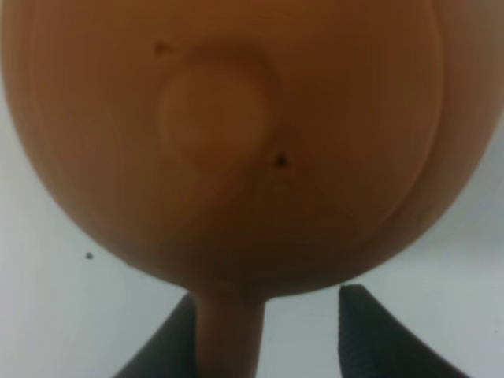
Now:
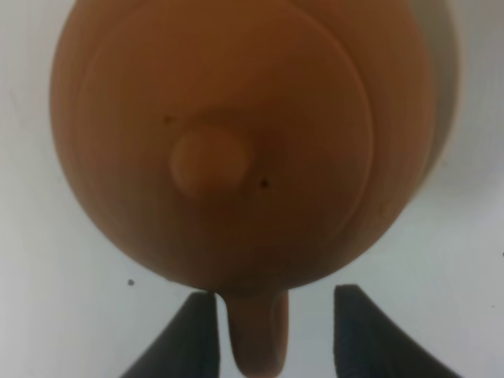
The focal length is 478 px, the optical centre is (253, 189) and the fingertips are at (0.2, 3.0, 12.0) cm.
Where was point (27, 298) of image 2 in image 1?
out of view
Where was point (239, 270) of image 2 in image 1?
[230, 267]
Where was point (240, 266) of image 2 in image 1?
[231, 263]
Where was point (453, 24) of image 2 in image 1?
out of view
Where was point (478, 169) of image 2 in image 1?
out of view
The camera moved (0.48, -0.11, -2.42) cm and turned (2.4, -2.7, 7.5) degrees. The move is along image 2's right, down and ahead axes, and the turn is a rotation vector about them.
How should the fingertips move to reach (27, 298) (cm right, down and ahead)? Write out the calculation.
Match in image 1: out of view, so can't triangulate
Estimated depth ≈ 19.9 cm
Right of the camera = (x - centre x) * depth / focal length = (27 - 253) * 19.9 / 478 = -9.4 cm
Down from the camera = (y - centre y) * depth / focal length = (298 - 189) * 19.9 / 478 = 4.5 cm
From the fingertips = (right, down, depth) - fingertips = (-9.4, 4.5, 19.9) - (0.2, 3.0, 12.0) = (-9.6, 1.5, 7.9) cm
Would the fingertips close on that exact spot? no
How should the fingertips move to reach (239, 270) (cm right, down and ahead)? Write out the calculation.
Match in image 1: (230, 267)
Lens distortion: small
With the camera's turn undone = (230, 267) rotated by (-2.4, 2.7, -7.5) degrees = (264, 288)
Shift in x = 264 - 239 = 25 px
Pixels from centre = 264 - 253 = 11 px
Depth = (focal length * move right - pixels from centre * move ahead) / shift = (478 * 0.48 - 11 * (-2.42)) / 25 = (229.44 - (-26.62)) / 25 = 256.06 / 25 = 10.2 cm
Right of the camera = (x - centre x) * depth / focal length = (239 - 253) * 10.2 / 478 = -0.3 cm
Down from the camera = (y - centre y) * depth / focal length = (270 - 189) * 10.2 / 478 = 1.7 cm
From the fingertips = (right, down, depth) - fingertips = (-0.3, 1.7, 10.2) - (0.2, 3.0, 12.0) = (-0.5, -1.3, -1.8) cm
Would the fingertips close on that exact spot? no
